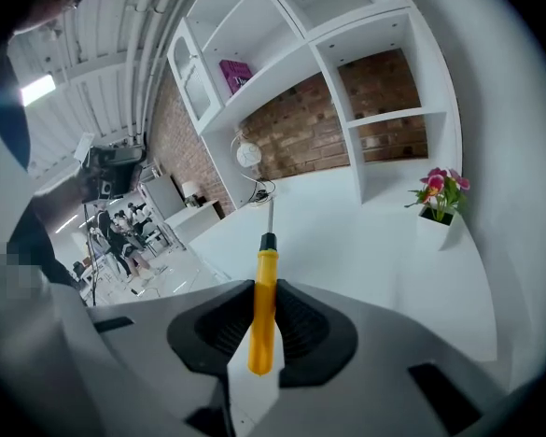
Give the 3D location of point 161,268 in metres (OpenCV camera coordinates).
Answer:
(-2.355, 1.072, 2.398)

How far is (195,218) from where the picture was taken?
5.116 feet

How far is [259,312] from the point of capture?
3.95 inches

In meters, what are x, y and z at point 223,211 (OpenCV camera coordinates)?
(-0.652, -0.091, 1.784)

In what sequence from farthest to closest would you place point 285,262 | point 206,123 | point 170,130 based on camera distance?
point 170,130
point 206,123
point 285,262

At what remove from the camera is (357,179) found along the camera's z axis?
37.9 centimetres

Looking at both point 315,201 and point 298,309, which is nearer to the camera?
point 298,309

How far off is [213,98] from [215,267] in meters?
0.703

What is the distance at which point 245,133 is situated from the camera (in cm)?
89.6

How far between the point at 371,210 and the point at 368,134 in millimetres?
387

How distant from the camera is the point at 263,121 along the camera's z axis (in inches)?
30.16

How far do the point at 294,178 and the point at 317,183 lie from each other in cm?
15.1

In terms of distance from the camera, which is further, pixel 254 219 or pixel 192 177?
pixel 192 177

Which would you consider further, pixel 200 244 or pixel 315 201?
pixel 200 244

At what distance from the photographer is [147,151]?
2799 millimetres

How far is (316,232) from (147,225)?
4422 millimetres

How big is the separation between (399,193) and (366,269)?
31.9 centimetres

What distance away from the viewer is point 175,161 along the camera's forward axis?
1.915 m

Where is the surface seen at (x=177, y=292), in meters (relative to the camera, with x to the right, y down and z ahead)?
(-1.351, 1.072, 1.639)

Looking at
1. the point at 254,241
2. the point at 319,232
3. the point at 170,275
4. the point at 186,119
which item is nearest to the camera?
the point at 319,232

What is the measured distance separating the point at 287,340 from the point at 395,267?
0.865ft

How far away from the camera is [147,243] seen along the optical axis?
3006 millimetres

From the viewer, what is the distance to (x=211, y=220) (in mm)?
1711
